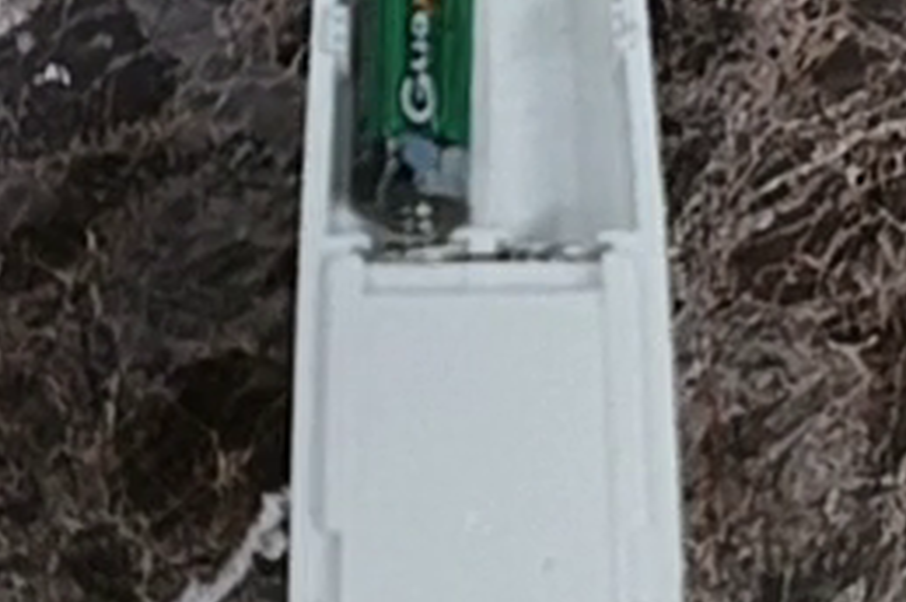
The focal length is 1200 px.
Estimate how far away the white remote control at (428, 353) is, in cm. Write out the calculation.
True size ≈ 2.8 cm
Edge pixels: (295, 353), (673, 353)
Apparent size = 673 - 295 = 378 px
Depth = focal length * true size / apparent size = 1200 * 2.8 / 378 = 8.9 cm
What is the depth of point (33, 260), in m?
0.183
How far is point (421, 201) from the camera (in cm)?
9.4
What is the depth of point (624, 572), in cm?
8.2
